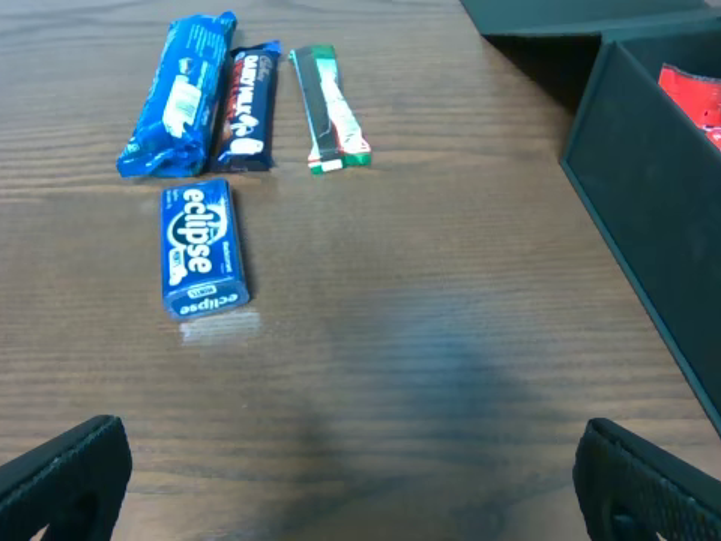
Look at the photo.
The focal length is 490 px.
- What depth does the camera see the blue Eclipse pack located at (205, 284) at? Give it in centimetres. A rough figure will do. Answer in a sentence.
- The z-distance from the camera to the blue Eclipse pack located at (205, 284) is 23 cm.
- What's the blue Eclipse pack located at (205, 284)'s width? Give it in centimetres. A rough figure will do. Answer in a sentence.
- The blue Eclipse pack located at (205, 284) measures 4 cm across.
